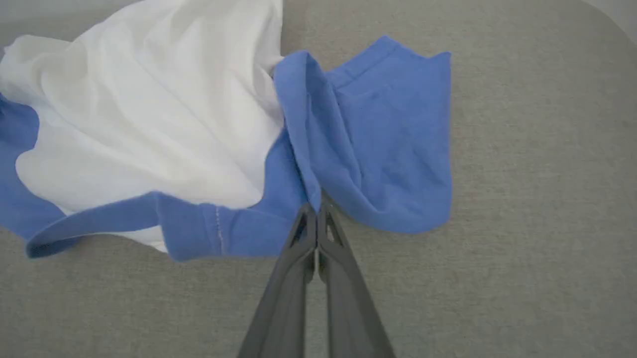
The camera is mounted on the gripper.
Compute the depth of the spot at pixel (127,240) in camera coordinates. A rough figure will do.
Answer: 17cm
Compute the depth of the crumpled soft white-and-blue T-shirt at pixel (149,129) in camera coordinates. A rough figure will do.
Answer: 19cm
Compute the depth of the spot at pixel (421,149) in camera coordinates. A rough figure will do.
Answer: 19cm
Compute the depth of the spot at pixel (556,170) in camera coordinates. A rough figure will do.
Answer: 20cm
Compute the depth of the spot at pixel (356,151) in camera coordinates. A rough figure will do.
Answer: 19cm
